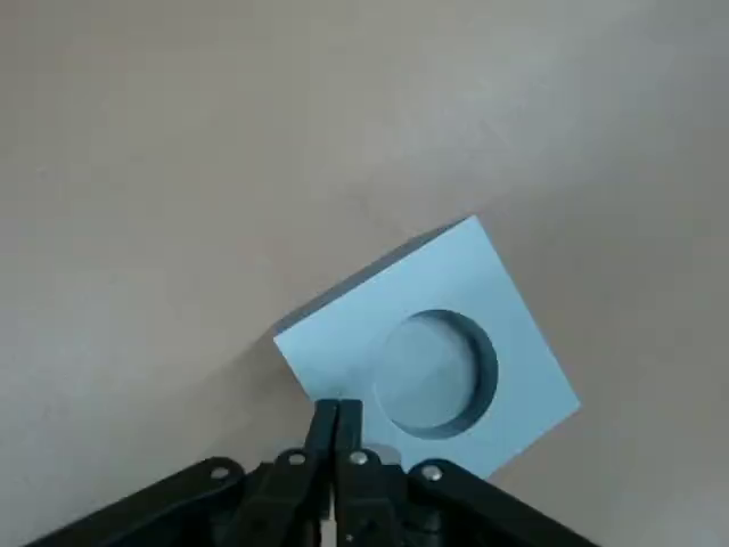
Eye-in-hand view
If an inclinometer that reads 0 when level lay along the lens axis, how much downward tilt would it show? 81°.
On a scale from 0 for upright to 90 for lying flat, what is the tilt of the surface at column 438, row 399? 88°.
